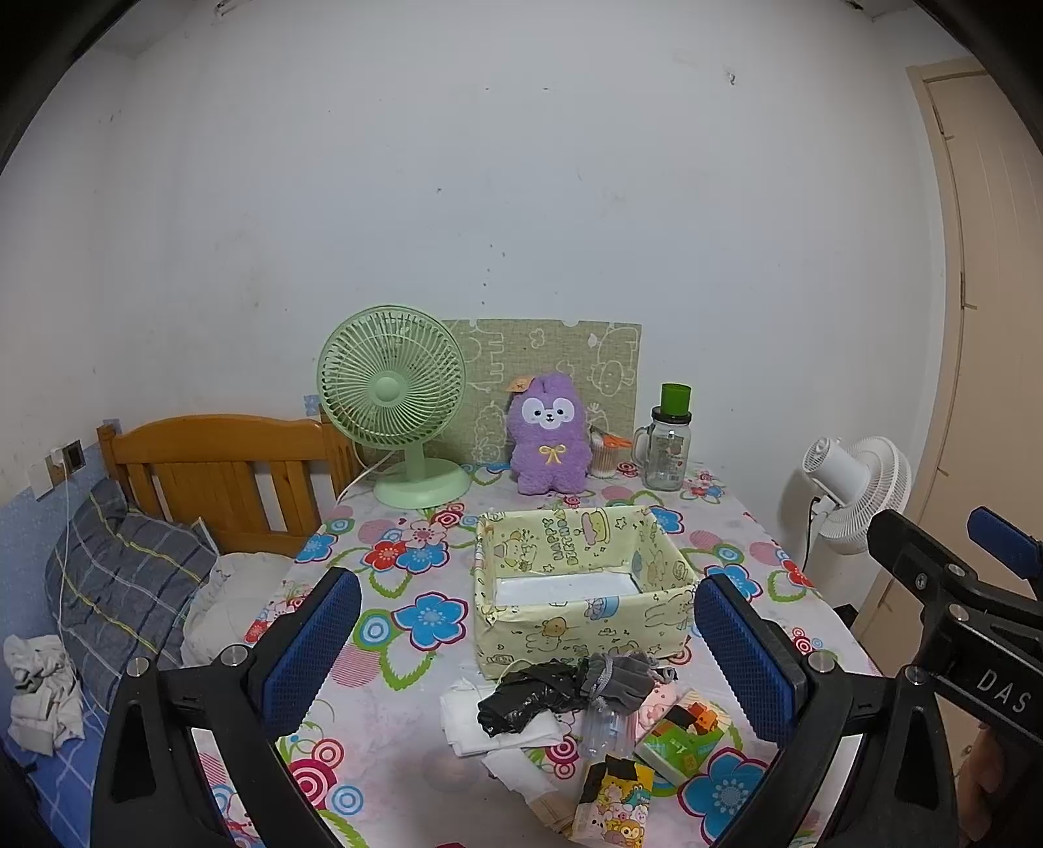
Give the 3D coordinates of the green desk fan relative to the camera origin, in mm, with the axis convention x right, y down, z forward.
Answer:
(-175, -69, 532)
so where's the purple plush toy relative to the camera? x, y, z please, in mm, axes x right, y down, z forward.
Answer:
(38, -35, 677)
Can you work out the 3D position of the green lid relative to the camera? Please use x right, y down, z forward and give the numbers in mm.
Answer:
(253, -94, 640)
